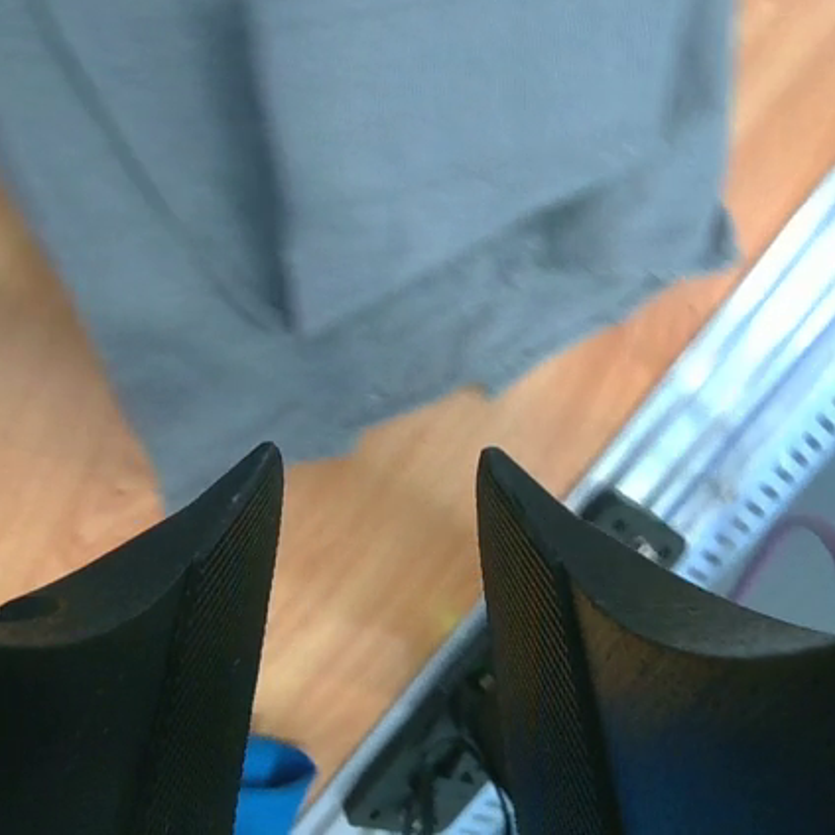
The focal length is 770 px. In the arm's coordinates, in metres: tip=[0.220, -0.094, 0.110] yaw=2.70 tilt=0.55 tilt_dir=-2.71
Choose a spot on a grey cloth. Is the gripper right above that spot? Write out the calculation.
Grey cloth: pixel (83, 16)
Where the gripper would land: (268, 312)
Gap right in the picture ≈ -0.039 m
Gap up in the picture ≈ 0.080 m
Picture right, in the arm's axes = (cos(yaw), sin(yaw)) = (cos(2.70), sin(2.70)) = (-0.904, 0.427)
Picture up, in the arm's axes = (-sin(yaw), cos(yaw)) = (-0.427, -0.904)
Move = gap right · picture right + gap up · picture up = -0.039 · (-0.904, 0.427) + 0.080 · (-0.427, -0.904) = (0.001, -0.089) m
Goal = tip + move = (0.220, -0.094) + (0.001, -0.089) = (0.221, -0.183) m
Length of the move = √(0.001² + (-0.089)²) = 0.089 m
Lined up (within 0.02 m)? 0.089 ≥ 0.02, so no
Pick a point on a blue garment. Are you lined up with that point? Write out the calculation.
Blue garment: pixel (280, 774)
Where the gripper would land: (268, 312)
Gap right in the picture ≈ -0.006 m
Gap up in the picture ≈ -0.209 m
Picture right, in the arm's axes = (cos(yaw), sin(yaw)) = (cos(2.70), sin(2.70)) = (-0.904, 0.427)
Picture up, in the arm's axes = (-sin(yaw), cos(yaw)) = (-0.427, -0.904)
Move = gap right · picture right + gap up · picture up = -0.006 · (-0.904, 0.427) + (-0.209) · (-0.427, -0.904) = (0.095, 0.186) m
Goal = tip + move = (0.220, -0.094) + (0.095, 0.186) = (0.315, 0.092) m
Length of the move = √(0.095² + 0.186²) = 0.209 m
Lined up (within 0.02 m)? 0.209 ≥ 0.02, so no
